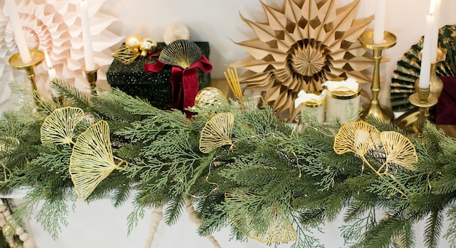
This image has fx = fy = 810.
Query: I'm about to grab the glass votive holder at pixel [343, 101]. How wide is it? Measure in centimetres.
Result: My estimate is 6.7 cm.
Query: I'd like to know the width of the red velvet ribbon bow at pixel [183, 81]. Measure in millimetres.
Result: It measures about 119 mm.
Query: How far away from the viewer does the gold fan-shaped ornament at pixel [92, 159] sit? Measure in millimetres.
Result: The gold fan-shaped ornament at pixel [92, 159] sits about 1410 mm away.
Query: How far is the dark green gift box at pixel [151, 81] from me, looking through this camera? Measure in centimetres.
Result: Roughly 161.3 cm from the viewpoint.
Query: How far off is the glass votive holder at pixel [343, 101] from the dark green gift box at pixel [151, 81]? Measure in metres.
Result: Close to 0.380 m.
